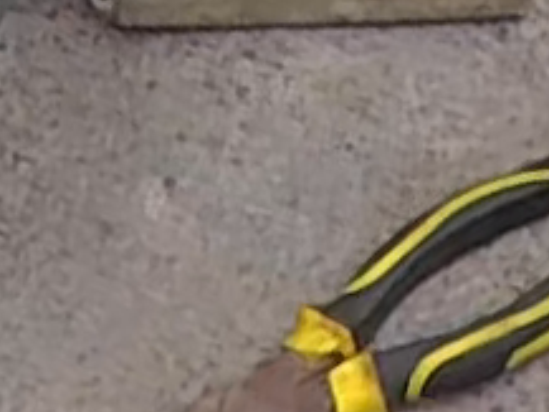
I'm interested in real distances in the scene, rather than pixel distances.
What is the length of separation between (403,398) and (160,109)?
0.14 meters

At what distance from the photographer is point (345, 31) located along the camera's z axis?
542mm

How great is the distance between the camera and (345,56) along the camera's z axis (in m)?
0.54

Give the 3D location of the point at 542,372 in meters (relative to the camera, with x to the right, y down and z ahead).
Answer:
(0.085, 0.053, 0.463)

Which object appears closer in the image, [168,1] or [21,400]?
[21,400]

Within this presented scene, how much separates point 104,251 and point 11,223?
0.113ft

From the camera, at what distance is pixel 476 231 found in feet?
1.59

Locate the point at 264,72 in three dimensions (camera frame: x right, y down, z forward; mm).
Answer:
(-4, -49, 536)

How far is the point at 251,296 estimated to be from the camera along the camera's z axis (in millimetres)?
485

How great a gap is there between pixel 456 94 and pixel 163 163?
10.9 cm

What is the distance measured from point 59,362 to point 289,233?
8.8cm

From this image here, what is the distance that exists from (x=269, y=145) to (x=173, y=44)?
2.24 inches

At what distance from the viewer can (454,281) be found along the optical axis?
1.599 feet

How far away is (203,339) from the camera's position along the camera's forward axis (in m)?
0.48

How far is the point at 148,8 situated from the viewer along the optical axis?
53.6cm

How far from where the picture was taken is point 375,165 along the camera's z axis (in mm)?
514

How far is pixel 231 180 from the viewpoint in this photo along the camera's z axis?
1.680ft

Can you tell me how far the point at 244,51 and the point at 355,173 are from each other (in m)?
0.07

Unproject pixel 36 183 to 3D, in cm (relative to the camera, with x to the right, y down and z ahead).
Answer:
(-8.2, -0.8, 51.1)

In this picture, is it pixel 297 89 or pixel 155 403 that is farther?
pixel 297 89
